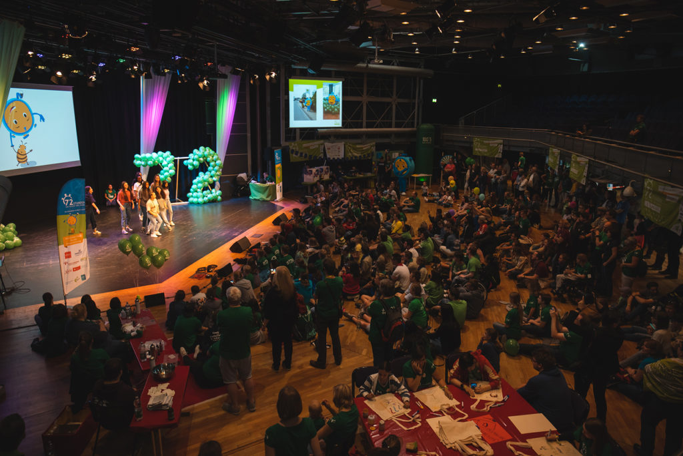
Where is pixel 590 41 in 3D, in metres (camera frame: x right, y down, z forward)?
(7.96, -5.95, 14.11)

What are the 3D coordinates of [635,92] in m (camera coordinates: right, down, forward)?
(11.26, -5.18, 16.89)

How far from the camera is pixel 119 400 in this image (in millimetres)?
3631

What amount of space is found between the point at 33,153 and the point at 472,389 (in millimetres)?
11312

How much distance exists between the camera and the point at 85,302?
5.90 metres

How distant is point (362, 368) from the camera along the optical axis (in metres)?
4.35

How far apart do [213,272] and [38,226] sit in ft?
19.9

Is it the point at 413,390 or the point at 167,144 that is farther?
the point at 167,144

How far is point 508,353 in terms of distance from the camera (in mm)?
6102

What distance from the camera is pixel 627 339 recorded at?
20.9 ft

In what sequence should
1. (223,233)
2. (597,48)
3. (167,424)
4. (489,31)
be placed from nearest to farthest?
(167,424)
(223,233)
(489,31)
(597,48)

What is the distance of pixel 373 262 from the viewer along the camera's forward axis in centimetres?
852

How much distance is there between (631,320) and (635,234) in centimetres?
300

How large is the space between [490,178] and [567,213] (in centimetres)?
494

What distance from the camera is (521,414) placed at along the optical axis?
3.60m

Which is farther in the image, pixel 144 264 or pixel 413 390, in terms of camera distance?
pixel 144 264

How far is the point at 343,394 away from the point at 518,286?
6.23 metres

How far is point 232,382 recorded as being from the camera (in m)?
4.46

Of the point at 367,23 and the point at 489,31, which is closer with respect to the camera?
the point at 367,23

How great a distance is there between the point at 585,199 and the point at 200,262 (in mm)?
9807

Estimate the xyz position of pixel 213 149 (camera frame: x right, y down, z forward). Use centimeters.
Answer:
(-481, -292, 1655)

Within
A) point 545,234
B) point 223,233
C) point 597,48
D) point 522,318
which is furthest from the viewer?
point 597,48

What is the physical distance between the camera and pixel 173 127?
1523 cm
